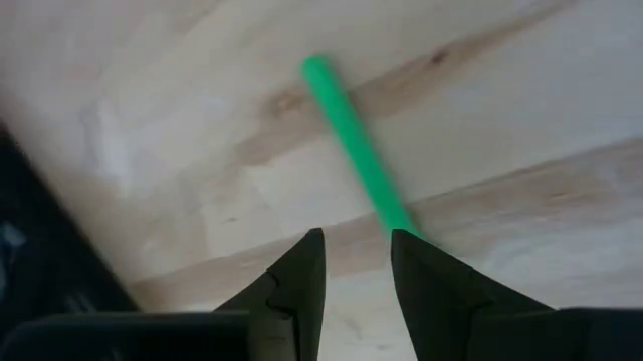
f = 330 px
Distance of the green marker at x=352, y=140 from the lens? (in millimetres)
122

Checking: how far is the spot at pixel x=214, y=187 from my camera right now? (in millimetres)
147

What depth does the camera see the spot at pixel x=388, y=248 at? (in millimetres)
140

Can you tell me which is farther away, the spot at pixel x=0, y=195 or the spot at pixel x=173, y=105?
spot at pixel x=0, y=195

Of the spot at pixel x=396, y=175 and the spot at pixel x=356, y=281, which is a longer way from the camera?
spot at pixel x=356, y=281

